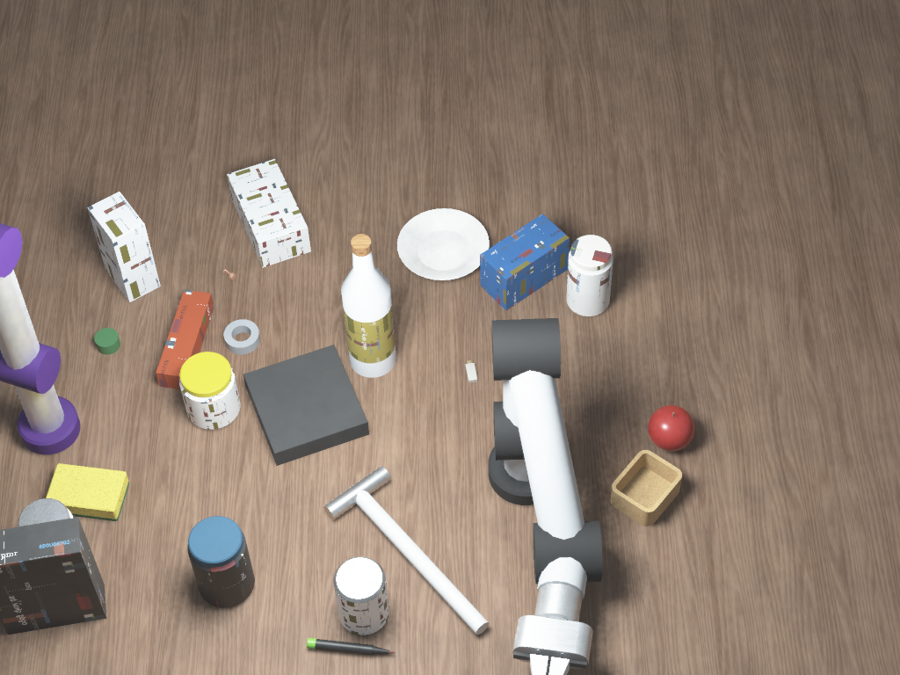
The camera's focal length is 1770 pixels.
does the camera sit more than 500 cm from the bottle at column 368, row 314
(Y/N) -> N
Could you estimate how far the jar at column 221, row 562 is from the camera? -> 251 cm
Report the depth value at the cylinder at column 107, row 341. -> 289 cm
